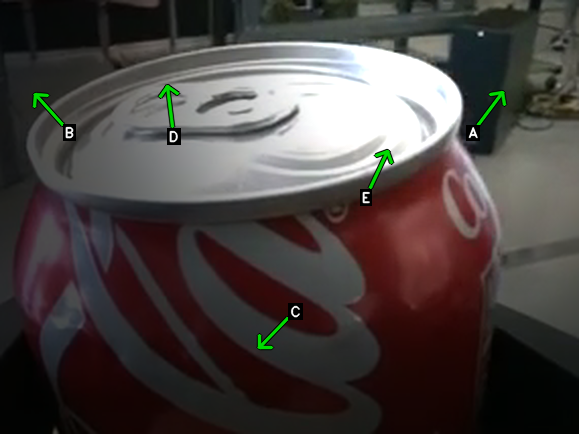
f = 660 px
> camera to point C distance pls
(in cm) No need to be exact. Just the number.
7
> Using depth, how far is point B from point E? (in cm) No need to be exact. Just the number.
394
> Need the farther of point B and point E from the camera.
point B
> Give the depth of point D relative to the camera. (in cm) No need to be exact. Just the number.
9
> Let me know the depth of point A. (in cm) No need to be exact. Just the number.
309
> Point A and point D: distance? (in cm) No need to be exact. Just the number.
320
